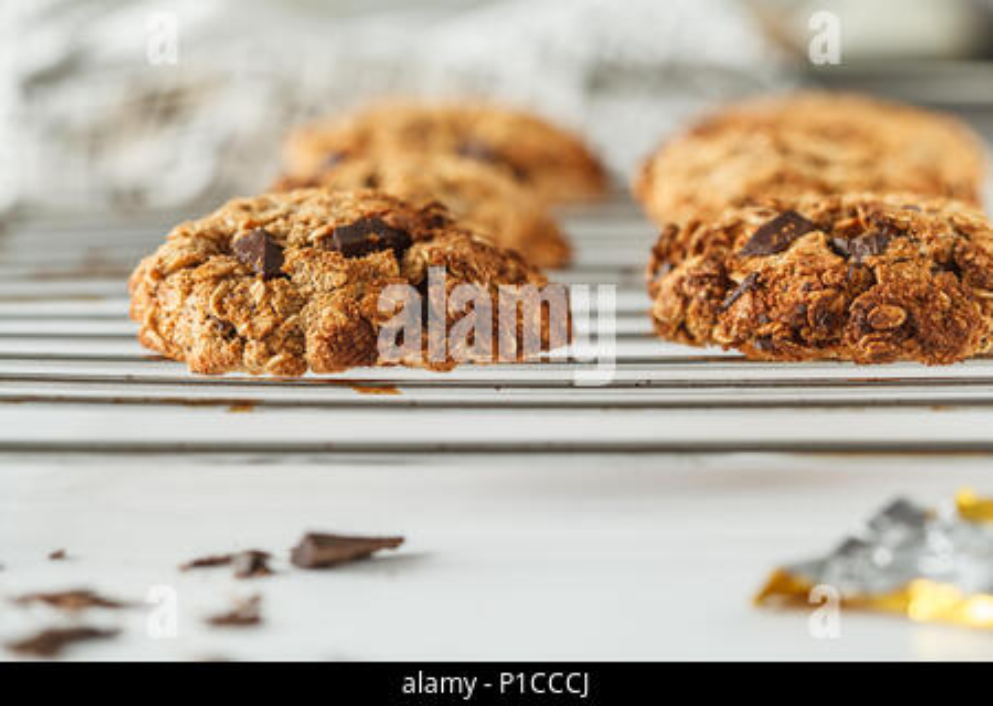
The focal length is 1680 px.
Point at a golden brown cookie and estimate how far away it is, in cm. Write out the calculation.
Location: (329, 287)
Endpoints: (131, 283), (563, 292)
Span in pixels = sqrt((563 - 131)**2 + (292 - 283)**2) = 432 px
Actual span ~ 7.5 cm
Distance from the camera = focal length * actual span / span in pixels = 1680 * 7.5 / 432 = 29.2 cm
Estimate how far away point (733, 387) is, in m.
0.270
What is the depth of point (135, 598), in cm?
24.0
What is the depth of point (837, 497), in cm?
25.9
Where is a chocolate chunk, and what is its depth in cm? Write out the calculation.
Location: (338, 548)
Endpoints: (290, 554), (402, 541)
Span in pixels = sqrt((402 - 290)**2 + (554 - 541)**2) = 113 px
Actual span ~ 1.7 cm
Distance from the camera = focal length * actual span / span in pixels = 1680 * 1.7 / 113 = 25.3 cm
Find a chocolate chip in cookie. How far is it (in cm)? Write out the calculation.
Location: (367, 239)
Endpoints: (323, 241), (409, 237)
Span in pixels = sqrt((409 - 323)**2 + (241 - 237)**2) = 86 px
Actual span ~ 1.5 cm
Distance from the camera = focal length * actual span / span in pixels = 1680 * 1.5 / 86 = 29.3 cm
